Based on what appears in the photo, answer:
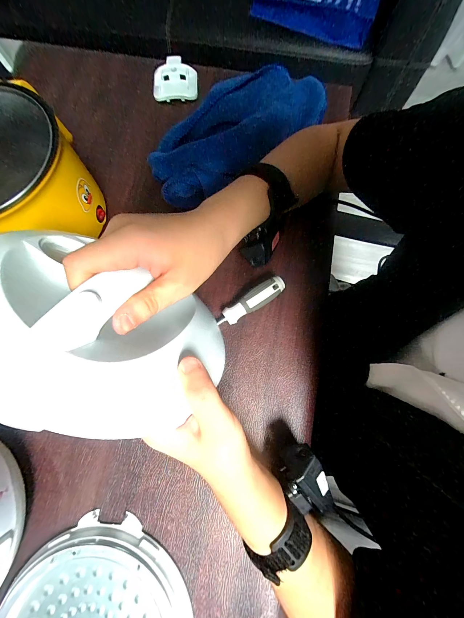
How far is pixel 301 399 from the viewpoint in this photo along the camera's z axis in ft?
1.00

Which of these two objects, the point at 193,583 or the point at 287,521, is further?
the point at 193,583

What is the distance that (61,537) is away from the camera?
268 mm

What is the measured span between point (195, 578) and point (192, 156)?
50.6cm

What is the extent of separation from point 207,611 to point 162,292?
34.4 centimetres

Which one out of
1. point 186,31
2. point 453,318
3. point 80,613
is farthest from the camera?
point 186,31

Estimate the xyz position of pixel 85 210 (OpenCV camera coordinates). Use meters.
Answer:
(-0.186, -0.126, 0.311)

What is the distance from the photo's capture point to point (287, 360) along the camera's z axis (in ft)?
1.04

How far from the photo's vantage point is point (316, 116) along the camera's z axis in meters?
0.38

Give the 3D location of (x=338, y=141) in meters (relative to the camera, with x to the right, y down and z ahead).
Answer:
(0.125, -0.196, 0.286)

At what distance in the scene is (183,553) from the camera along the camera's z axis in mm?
270

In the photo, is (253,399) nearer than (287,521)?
No

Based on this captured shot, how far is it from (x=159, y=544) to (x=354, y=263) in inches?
48.89

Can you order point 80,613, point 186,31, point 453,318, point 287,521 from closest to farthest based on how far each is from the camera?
point 453,318 < point 287,521 < point 80,613 < point 186,31

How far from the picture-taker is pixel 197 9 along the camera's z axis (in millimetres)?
237

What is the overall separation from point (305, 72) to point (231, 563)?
0.57m

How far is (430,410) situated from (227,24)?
0.37 m

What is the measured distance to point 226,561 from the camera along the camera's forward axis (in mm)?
267

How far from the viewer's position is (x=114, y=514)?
27.8 centimetres

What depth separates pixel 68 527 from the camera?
0.28 meters

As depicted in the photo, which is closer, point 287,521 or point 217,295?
point 287,521

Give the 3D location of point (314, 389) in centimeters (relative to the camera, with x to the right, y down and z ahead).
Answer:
(10.5, 10.3, 31.2)

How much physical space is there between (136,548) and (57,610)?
0.301 feet
